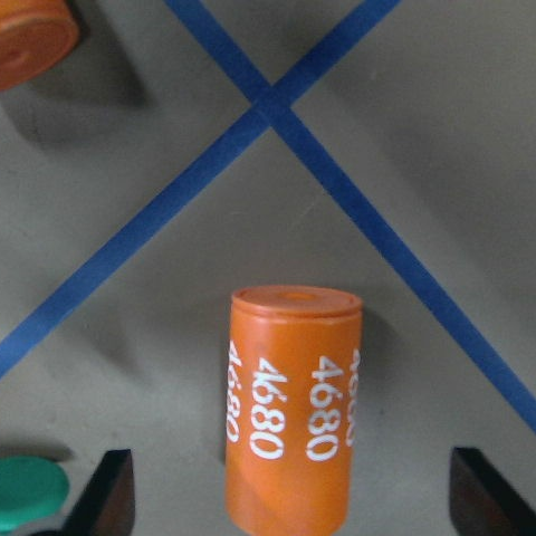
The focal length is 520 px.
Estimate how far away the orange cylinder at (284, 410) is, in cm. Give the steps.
Physical size ≈ 4.3 cm
Edge pixels: (227, 407), (353, 415)
Size in pixels = sqrt((353 - 227)^2 + (415 - 407)^2) = 126 px
Distance = focal length * physical size / size in pixels = 520 * 4.3 / 126 = 17.7 cm
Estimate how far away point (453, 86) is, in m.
0.198
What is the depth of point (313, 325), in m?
0.161
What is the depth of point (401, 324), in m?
0.211
